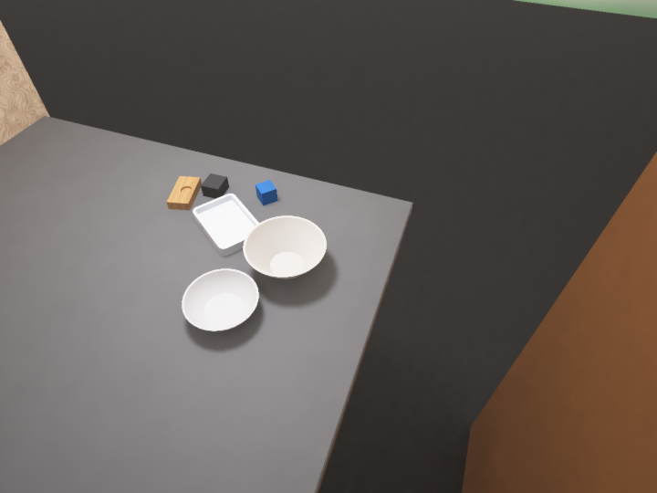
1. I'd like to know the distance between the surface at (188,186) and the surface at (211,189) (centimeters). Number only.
5.2
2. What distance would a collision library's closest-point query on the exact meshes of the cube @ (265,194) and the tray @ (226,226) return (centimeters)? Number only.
3.8
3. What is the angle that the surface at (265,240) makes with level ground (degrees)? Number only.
54
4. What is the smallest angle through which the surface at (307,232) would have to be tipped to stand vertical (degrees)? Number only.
34
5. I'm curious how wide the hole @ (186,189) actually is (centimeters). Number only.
2.1
